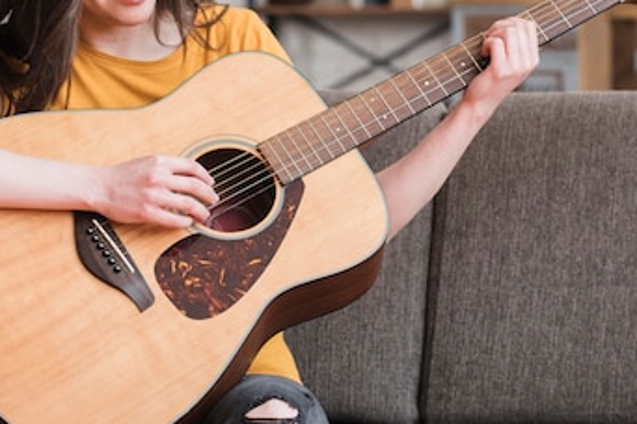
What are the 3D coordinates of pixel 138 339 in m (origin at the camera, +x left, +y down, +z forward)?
(0.20, 0.14, 1.79)

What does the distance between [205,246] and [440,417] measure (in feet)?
1.72

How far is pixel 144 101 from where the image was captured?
6.74ft

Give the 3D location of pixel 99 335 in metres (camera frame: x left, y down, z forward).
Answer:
(0.24, 0.13, 1.79)

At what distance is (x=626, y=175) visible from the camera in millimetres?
2170

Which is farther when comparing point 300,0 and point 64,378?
point 300,0

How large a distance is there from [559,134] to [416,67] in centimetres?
33

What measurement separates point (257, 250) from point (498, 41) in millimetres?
379

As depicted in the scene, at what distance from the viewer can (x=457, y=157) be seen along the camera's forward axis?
6.57ft

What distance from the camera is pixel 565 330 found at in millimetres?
2151

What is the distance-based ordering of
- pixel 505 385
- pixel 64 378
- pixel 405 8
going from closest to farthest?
pixel 64 378
pixel 505 385
pixel 405 8

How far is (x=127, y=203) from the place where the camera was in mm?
1800

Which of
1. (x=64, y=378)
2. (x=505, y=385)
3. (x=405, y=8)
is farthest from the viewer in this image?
(x=405, y=8)

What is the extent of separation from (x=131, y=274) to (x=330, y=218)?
24 centimetres

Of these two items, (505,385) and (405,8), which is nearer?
(505,385)

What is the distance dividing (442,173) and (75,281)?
1.57 ft

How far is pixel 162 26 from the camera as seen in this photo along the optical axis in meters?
2.10

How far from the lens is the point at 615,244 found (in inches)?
84.7

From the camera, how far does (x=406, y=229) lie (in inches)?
88.9

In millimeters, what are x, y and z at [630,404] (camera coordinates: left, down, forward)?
(-406, 251, 2118)

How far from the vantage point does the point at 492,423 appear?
2172 millimetres

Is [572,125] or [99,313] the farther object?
[572,125]

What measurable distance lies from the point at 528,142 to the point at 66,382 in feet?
2.53
